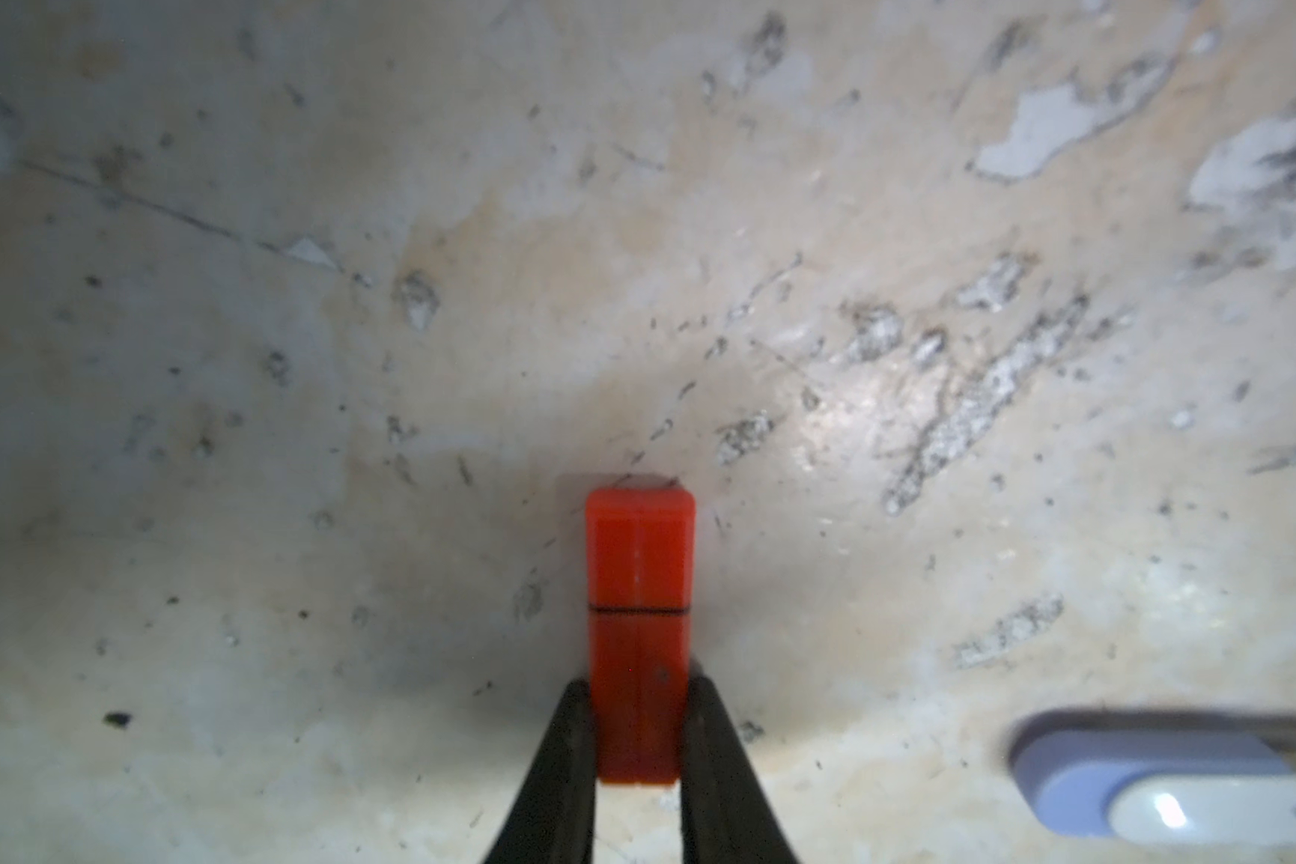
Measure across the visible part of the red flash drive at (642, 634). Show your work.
True span ≈ 1.5 cm
Endpoints: (590, 634), (689, 634)
Apparent span = 689 - 590 = 99 px
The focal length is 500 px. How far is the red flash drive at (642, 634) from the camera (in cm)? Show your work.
Distance from the camera = focal length × true span / apparent span = 500 × 1.5 / 99 = 7.6 cm
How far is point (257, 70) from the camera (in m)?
0.064
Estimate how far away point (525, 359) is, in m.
0.075
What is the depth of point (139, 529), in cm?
8.5
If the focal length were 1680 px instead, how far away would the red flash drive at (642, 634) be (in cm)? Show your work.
Distance from the camera = focal length × true span / apparent span = 1680 × 1.5 / 99 = 25.5 cm
